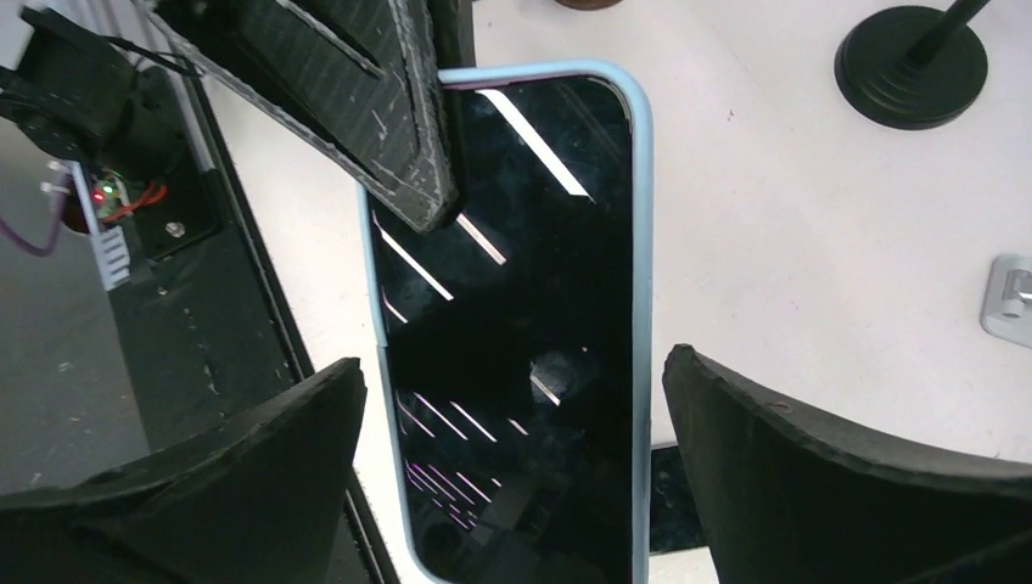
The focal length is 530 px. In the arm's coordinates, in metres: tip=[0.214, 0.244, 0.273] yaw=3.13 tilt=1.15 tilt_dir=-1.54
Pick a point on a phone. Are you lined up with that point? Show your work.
Phone: pixel (510, 295)
Where the gripper would land if it went straight down: (511, 359)
Error right in the image: about 0.002 m
Error up in the image: about 0.014 m
Image right, in the arm's axes = (cos(yaw), sin(yaw)) = (cos(3.13), sin(3.13)) = (-1.000, 0.012)
Image up, in the arm's axes = (-sin(yaw), cos(yaw)) = (-0.012, -1.000)
Move = error right * image right + error up * image up = 0.002 * (-1.000, 0.012) + 0.014 * (-0.012, -1.000) = (-0.002, -0.014) m
Goal = tip + move = (0.214, 0.244) + (-0.002, -0.014) = (0.212, 0.230) m
Distance to move = sqrt((-0.002)^2 + (-0.014)^2) = 0.014 m
Lined up (within 0.02 m)? 0.014 < 0.02, so yes
